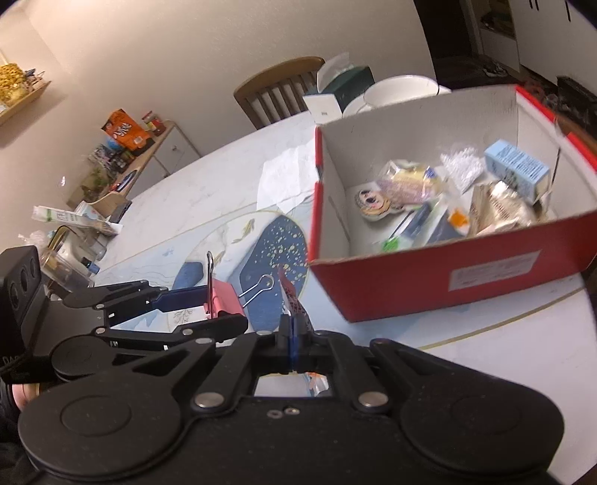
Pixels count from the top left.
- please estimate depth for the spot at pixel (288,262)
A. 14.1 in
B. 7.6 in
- A. 14.1 in
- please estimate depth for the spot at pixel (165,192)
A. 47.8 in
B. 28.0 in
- B. 28.0 in
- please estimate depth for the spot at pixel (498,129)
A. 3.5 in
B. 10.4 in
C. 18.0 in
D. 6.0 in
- B. 10.4 in
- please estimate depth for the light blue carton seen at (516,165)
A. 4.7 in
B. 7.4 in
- B. 7.4 in
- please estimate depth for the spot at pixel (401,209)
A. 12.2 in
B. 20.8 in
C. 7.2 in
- A. 12.2 in
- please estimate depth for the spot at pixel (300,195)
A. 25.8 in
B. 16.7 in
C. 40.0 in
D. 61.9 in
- B. 16.7 in
